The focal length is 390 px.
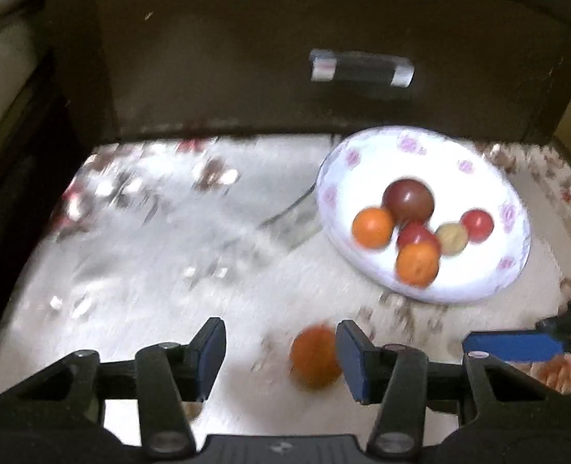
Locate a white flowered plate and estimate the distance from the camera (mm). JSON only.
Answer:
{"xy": [474, 288], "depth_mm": 254}

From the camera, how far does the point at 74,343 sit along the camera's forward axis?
0.710ft

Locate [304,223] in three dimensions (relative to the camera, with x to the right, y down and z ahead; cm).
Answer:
(1.5, -0.7, 30.5)

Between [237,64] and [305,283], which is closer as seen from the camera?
[305,283]

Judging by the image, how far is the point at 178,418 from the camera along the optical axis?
0.067m

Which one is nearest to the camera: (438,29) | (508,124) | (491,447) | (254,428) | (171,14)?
(491,447)

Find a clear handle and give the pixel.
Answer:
(363, 68)

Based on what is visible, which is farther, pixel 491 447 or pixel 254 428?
pixel 254 428

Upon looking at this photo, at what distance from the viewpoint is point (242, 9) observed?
0.268 metres

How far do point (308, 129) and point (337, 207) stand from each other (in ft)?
0.350

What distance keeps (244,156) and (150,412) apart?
0.292 metres

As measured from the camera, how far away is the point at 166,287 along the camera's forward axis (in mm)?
258

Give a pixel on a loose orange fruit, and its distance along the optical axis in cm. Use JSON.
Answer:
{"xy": [315, 358], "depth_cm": 21.0}

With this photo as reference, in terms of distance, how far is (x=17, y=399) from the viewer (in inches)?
2.40

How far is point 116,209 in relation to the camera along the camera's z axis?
0.974 ft

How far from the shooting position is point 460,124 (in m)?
0.368

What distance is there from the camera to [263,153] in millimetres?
345

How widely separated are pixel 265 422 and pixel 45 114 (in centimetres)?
32.5

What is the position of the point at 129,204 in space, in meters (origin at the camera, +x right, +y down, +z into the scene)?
(-0.129, -0.023, 0.301)

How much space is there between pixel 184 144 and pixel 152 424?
0.310 metres
